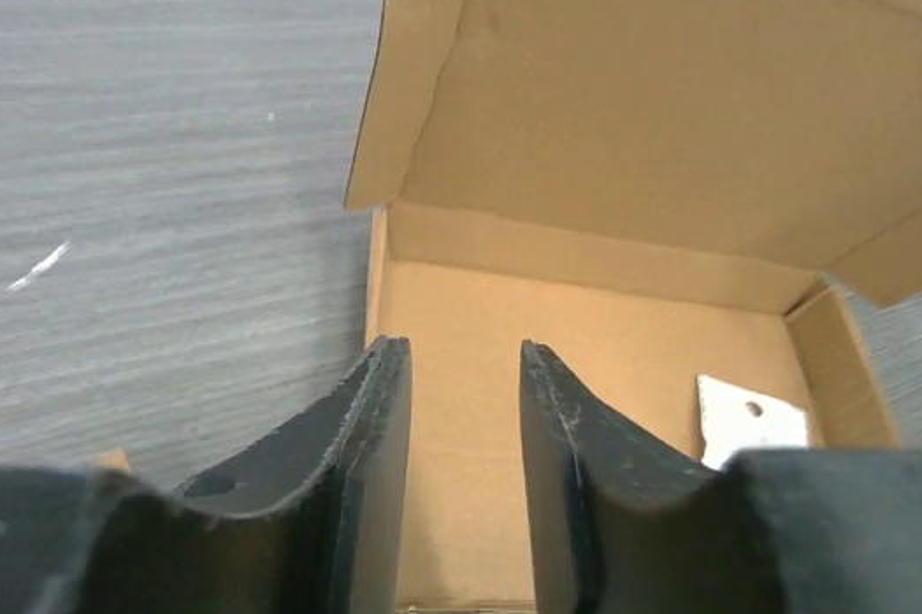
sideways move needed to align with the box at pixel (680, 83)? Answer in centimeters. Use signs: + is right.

+6.4

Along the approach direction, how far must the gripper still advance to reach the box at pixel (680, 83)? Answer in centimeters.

9.5

